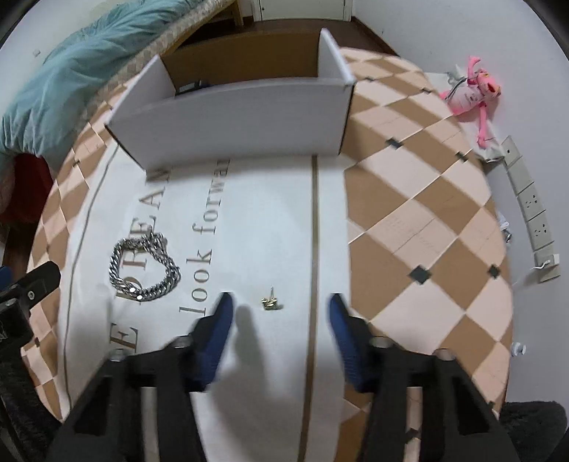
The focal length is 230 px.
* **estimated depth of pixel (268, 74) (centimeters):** 20.7
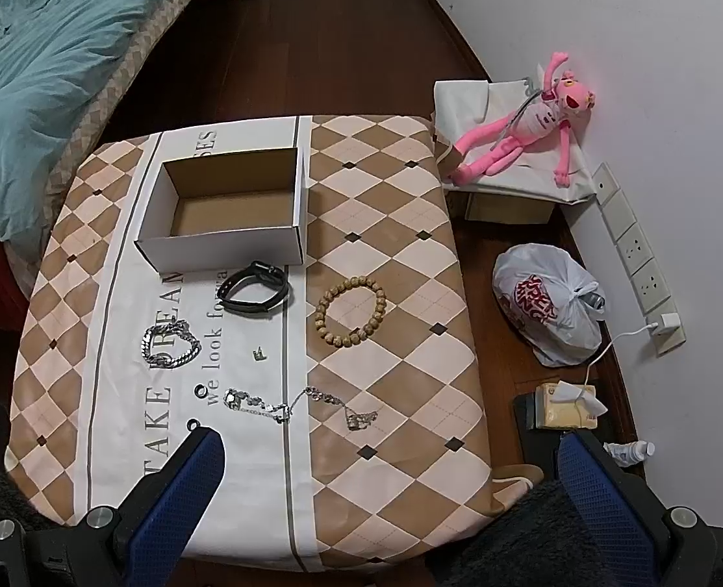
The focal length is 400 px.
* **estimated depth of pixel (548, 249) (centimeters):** 86.0
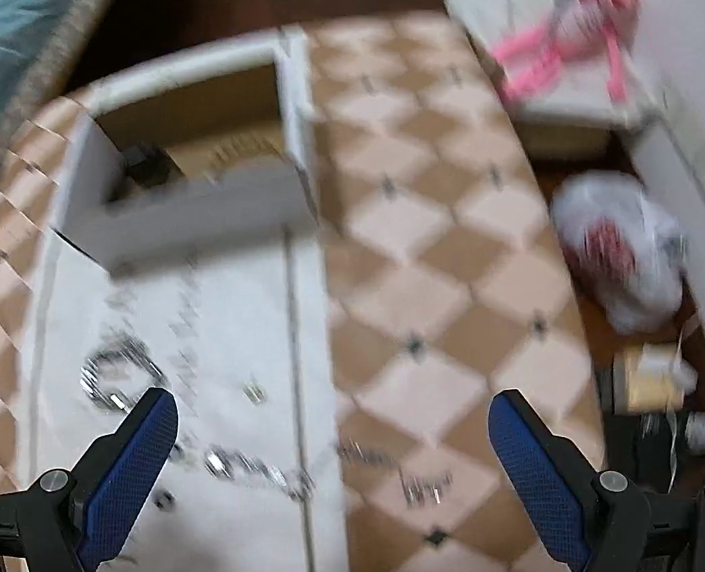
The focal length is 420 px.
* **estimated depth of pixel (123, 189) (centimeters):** 32.6
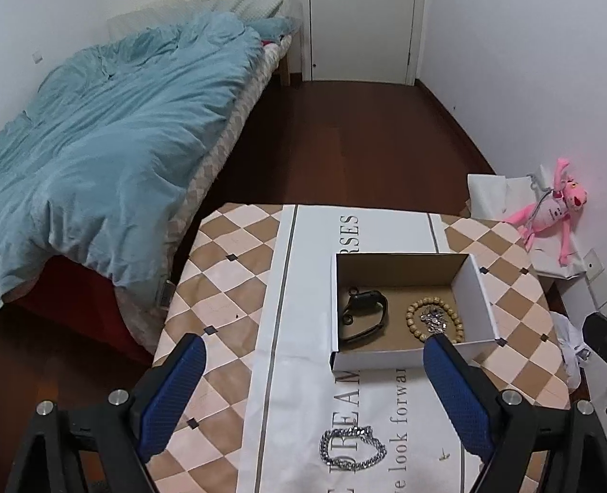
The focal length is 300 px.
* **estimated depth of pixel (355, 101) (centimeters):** 183.3
